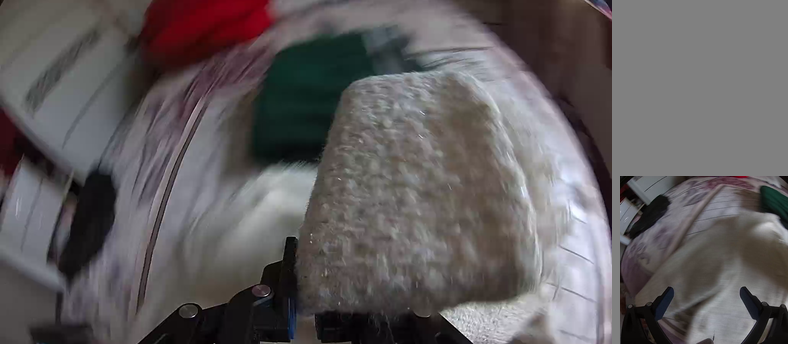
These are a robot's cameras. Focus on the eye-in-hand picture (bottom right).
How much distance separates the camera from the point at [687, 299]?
18.5 cm
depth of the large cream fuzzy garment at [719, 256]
20.4 cm
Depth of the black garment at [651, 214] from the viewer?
38.6 cm
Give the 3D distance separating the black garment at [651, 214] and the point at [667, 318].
59.0 cm
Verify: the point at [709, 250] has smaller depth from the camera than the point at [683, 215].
yes
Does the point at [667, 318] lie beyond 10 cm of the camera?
yes
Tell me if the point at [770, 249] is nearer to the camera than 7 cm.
no
